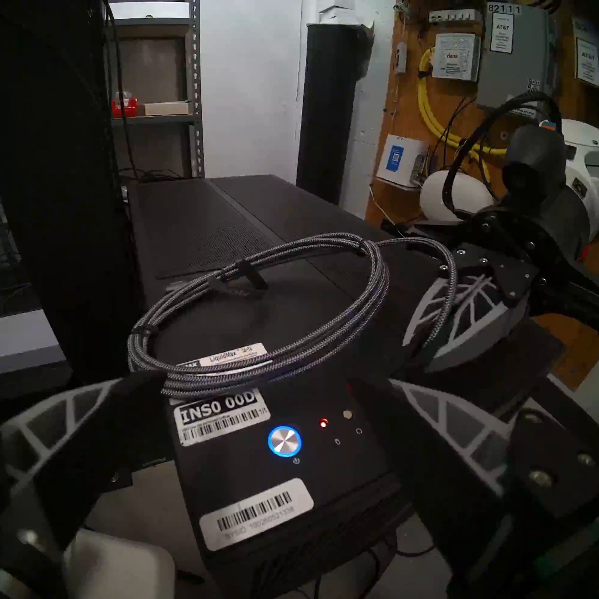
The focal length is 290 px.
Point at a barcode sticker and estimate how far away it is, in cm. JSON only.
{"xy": [256, 512], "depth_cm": 12.1}
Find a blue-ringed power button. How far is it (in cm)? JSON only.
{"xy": [283, 441], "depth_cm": 15.2}
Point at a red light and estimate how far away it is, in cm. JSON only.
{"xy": [323, 424], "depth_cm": 16.1}
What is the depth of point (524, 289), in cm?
13.5
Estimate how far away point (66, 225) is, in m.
0.360
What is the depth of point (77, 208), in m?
0.354
